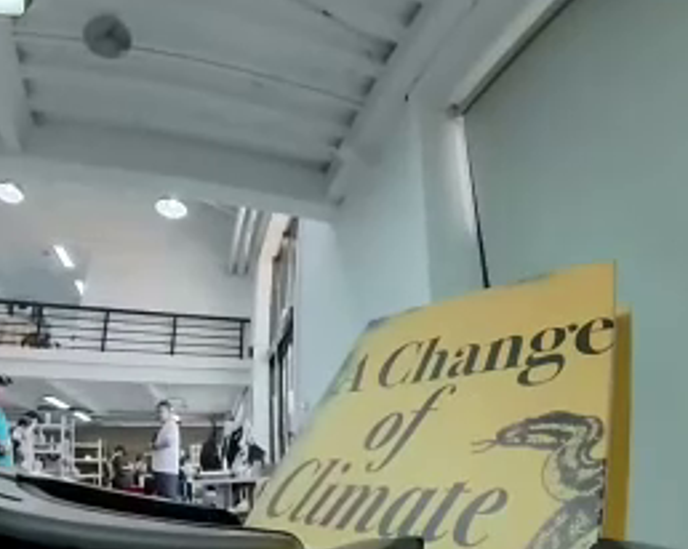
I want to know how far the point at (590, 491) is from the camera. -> approx. 0.08 metres
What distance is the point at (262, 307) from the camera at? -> approx. 7.17 metres
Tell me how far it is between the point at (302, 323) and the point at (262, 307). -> approx. 3.92 metres
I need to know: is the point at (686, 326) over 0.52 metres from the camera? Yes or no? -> yes
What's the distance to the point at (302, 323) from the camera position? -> approx. 3.40 metres
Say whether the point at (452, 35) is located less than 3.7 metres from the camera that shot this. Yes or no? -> yes
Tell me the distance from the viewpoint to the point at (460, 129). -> approx. 1.78 metres
